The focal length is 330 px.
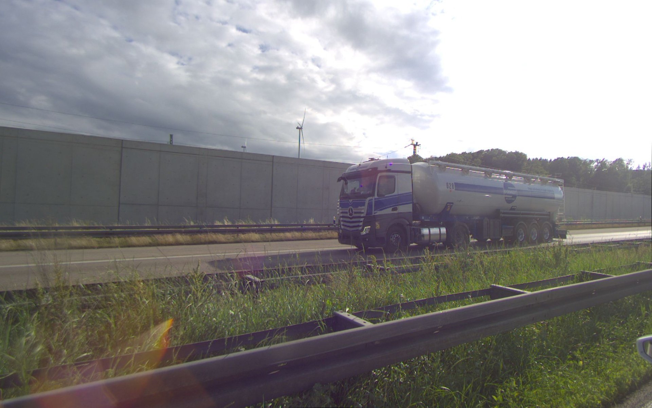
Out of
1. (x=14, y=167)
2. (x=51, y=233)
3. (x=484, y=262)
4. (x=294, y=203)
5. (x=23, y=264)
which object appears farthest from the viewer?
(x=294, y=203)

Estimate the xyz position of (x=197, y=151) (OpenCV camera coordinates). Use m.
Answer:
(-9.04, -3.67, 23.08)

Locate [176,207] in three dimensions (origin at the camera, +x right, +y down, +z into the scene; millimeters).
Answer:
(-10221, 79, 22410)

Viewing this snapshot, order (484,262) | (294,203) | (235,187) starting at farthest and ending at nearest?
(294,203) > (235,187) > (484,262)

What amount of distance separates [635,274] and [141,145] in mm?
23709

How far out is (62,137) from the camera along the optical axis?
63.2 feet

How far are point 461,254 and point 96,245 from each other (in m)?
14.9

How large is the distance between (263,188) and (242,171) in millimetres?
2035

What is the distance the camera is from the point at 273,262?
32.0 feet

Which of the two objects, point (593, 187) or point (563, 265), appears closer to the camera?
point (563, 265)

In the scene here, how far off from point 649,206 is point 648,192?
271cm

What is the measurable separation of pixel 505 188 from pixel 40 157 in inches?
1001

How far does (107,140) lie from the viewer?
20.4 metres

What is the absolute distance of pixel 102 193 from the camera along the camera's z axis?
20287 mm

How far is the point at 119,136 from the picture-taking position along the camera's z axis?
2074 cm

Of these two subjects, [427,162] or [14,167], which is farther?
[14,167]

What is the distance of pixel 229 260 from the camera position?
999 centimetres

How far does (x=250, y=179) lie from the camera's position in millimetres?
25073

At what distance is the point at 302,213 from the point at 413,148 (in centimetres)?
4138

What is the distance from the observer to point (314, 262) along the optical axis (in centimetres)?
997

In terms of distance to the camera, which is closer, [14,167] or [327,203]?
[14,167]

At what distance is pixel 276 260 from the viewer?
10.2 metres

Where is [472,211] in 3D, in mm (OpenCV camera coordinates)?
(7210, 230, 16759)
